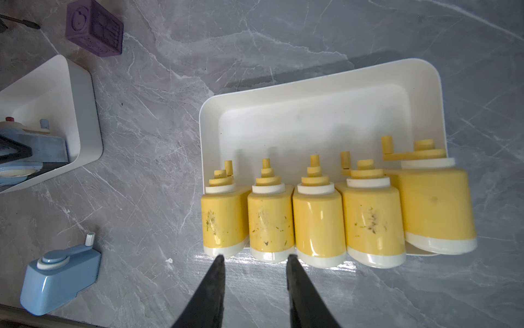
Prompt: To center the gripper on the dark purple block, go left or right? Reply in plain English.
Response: Left!

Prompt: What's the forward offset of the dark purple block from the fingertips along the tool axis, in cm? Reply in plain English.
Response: 29.5 cm.

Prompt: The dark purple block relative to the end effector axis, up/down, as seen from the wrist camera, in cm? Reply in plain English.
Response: Shift 13.3 cm up to line up.

